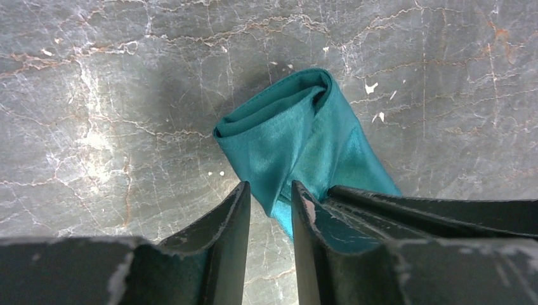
How far do the fingertips need to slide left or right to match up with the fabric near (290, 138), in millimeters? No need to be exact.
Answer: right 11 millimeters
how far in front of the tool tip is the fabric, along the approach
Report lengths in millimeters. No need to be exact.
Answer: 15 millimeters
